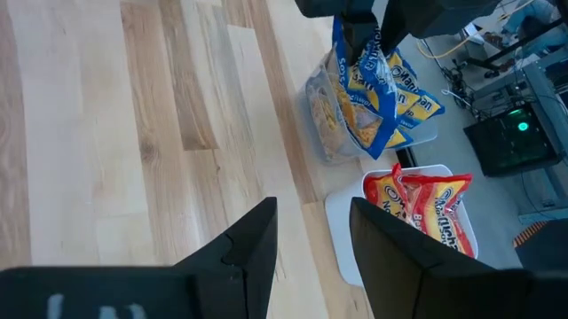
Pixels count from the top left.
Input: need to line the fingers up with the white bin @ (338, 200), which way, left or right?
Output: Right.
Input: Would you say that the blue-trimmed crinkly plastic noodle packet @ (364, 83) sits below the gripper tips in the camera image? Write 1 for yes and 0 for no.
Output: 0.
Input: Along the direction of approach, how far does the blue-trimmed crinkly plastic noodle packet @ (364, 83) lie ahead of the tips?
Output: Approximately 22.8 cm.
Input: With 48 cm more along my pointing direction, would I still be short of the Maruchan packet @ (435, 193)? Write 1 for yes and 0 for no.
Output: 0
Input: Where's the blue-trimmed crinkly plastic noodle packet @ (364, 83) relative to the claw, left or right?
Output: Right.
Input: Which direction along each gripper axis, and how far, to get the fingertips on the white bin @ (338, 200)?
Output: Right: 5.4 cm, then down: 12.0 cm, then forward: 22.7 cm.
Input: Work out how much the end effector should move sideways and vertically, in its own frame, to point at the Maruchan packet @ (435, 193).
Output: Right: 17.6 cm, then down: 11.0 cm.
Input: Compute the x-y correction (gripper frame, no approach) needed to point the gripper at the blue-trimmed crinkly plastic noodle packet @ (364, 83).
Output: Right: 7.4 cm, then up: 2.4 cm.
